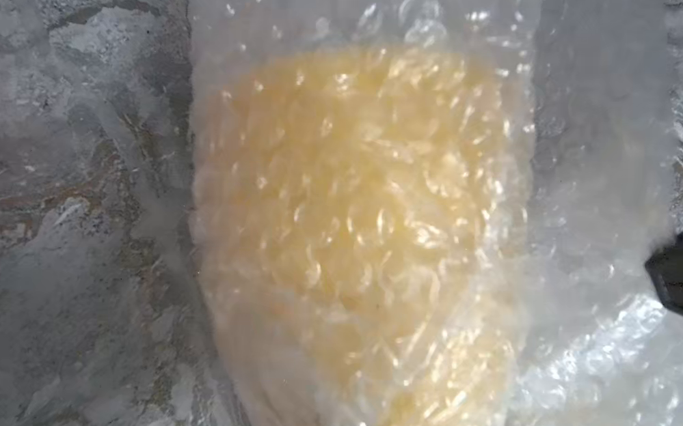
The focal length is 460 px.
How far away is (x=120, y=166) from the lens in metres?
0.168

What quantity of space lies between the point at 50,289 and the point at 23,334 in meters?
0.016

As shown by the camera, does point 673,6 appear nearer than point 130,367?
No

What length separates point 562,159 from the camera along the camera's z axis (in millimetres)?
191

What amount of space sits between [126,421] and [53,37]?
131 millimetres

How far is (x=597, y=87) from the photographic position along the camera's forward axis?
19.8 cm

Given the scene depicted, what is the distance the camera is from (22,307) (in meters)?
0.157

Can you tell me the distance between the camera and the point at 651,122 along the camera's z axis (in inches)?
7.81

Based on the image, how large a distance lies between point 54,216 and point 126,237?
0.083ft

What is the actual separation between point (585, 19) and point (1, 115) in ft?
0.772

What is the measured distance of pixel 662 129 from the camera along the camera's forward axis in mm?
199

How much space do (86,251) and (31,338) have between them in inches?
1.25

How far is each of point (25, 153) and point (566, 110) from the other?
0.689ft

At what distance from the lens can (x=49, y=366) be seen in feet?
0.511

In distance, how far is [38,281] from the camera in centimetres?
15.9

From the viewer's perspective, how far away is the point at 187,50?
0.177 m

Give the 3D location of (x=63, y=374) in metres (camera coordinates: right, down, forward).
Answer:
(-0.094, 0.051, 0.156)

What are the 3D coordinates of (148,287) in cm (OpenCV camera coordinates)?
(-6.8, 2.5, 16.3)

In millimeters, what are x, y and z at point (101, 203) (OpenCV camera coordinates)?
(-85, -3, 165)

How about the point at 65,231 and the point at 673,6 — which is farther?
the point at 673,6
